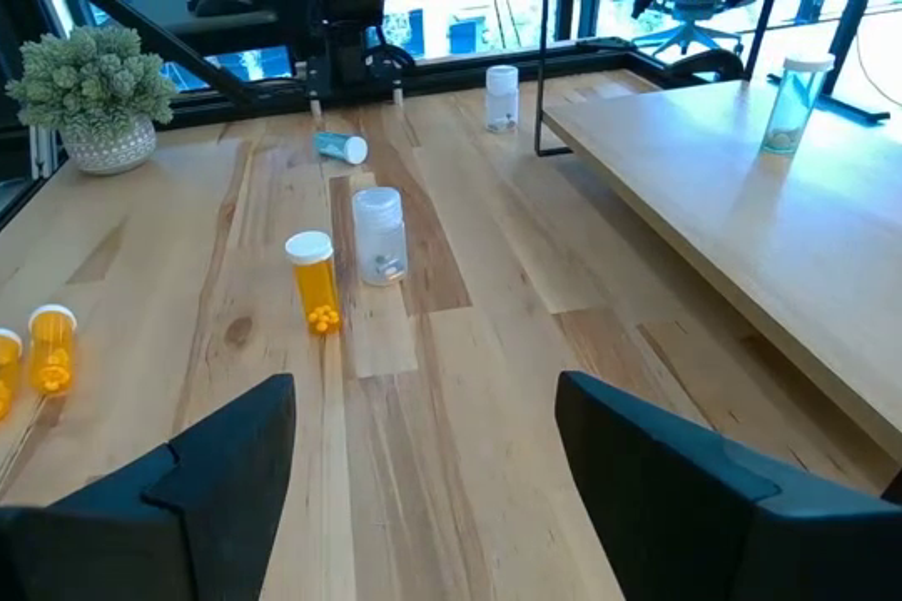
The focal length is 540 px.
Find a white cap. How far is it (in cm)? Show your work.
Position in the image: (308, 247)
Edge pixels: (286, 252), (332, 243)
Apparent span = sqrt((332 - 286)**2 + (252 - 243)**2) = 47 px
Real span ~ 2.7 cm
Depth = focal length * real span / apparent span = 540 * 2.7 / 47 = 31.0 cm
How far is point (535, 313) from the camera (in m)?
0.34
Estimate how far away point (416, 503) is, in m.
0.24
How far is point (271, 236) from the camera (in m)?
0.45
